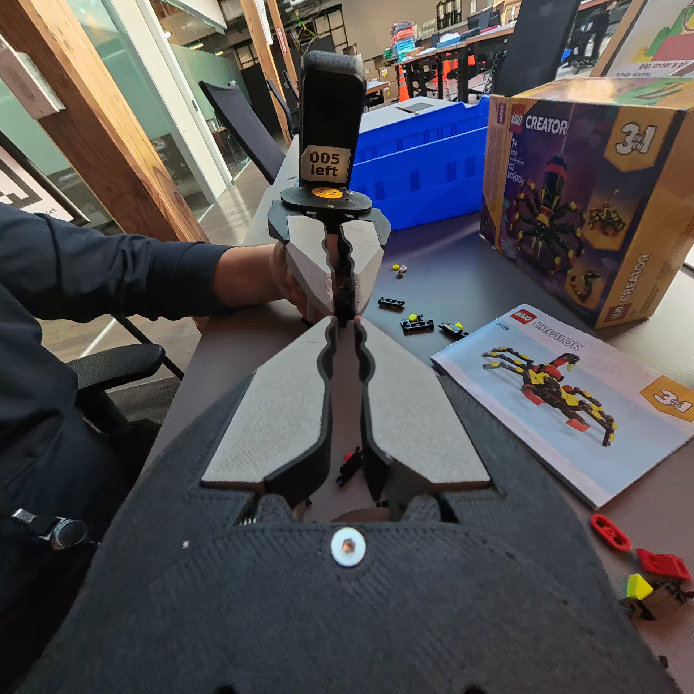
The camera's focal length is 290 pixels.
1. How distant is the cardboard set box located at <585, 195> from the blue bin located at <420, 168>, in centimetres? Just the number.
22.2
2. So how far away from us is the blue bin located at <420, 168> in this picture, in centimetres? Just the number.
37.1
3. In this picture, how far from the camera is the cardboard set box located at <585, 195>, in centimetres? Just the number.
20.0
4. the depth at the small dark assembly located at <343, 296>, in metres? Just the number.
0.152
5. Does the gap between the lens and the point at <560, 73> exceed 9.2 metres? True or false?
False
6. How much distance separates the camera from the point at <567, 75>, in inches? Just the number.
144.4
